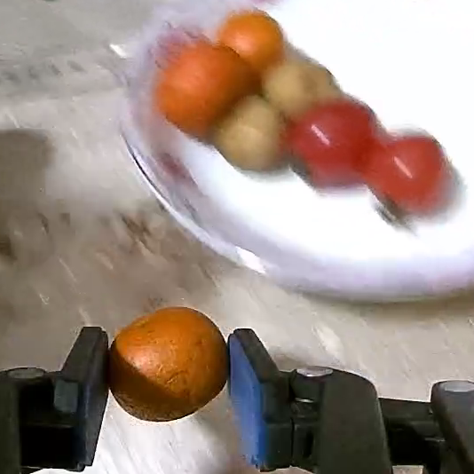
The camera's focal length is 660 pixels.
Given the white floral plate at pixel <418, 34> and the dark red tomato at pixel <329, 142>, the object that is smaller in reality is the dark red tomato.
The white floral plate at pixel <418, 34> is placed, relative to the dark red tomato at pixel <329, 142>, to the right in this shot.
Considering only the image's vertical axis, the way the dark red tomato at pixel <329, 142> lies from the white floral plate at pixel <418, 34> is down.
